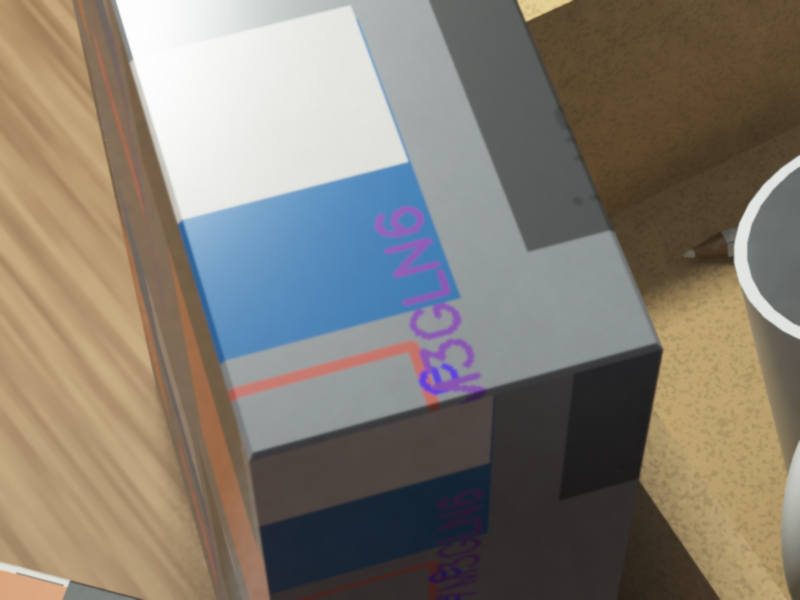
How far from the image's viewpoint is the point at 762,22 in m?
0.623

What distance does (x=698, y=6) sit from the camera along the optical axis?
59.8cm

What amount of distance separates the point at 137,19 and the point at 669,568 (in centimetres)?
22.6

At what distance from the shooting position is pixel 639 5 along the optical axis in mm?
582

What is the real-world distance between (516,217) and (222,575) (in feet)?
0.722

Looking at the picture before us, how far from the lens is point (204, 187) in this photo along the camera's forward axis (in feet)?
1.022

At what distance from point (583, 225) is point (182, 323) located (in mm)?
93

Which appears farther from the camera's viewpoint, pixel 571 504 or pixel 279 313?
pixel 571 504

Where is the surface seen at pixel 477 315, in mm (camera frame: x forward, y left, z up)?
(300, -11, -2)

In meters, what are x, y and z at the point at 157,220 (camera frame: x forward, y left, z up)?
(0.367, 0.040, 0.013)

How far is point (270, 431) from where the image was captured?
29.1cm

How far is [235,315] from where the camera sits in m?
0.301

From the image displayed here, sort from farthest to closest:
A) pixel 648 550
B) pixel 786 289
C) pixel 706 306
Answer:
pixel 706 306 → pixel 786 289 → pixel 648 550

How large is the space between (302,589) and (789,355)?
0.216m

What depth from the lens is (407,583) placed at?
33.9 cm

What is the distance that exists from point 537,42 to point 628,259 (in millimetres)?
110

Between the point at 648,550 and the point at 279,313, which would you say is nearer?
the point at 279,313

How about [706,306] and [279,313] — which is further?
[706,306]

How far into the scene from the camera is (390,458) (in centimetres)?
30.1

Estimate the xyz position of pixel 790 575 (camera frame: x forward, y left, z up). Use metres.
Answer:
(0.510, -0.090, -0.064)

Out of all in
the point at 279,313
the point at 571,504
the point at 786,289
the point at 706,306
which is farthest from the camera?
the point at 706,306

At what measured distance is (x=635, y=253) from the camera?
662 millimetres

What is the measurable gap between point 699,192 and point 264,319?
0.391 m
